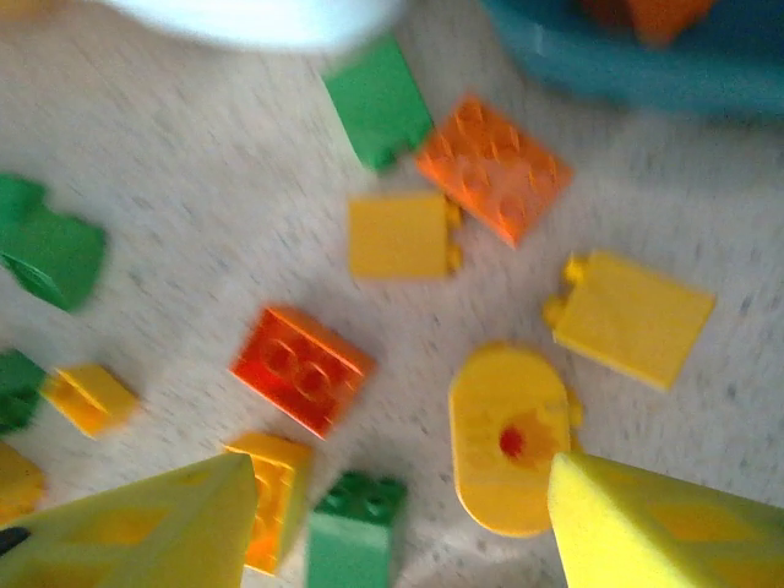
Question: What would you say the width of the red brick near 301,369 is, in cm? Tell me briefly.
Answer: About 4.8 cm.

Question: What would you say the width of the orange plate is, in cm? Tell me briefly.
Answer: About 3.2 cm.

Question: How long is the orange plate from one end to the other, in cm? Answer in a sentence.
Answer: My estimate is 4.8 cm.

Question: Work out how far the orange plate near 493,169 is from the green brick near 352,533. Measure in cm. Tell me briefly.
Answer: Looks like 13.9 cm.

